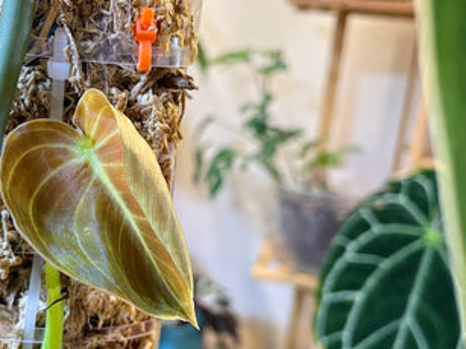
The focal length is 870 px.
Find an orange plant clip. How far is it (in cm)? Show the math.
Position in the image: (144, 37)
Edge pixels: (144, 70), (146, 6)
Size in pixels = sqrt((146 - 144)^2 + (70 - 6)^2) = 64 px
Actual size ≈ 2.7 cm
Distance from the camera = focal length * actual size / size in pixels = 870 * 2.7 / 64 = 36.7 cm
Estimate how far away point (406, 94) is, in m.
1.213
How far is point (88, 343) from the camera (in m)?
0.403
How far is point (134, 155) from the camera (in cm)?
33.0
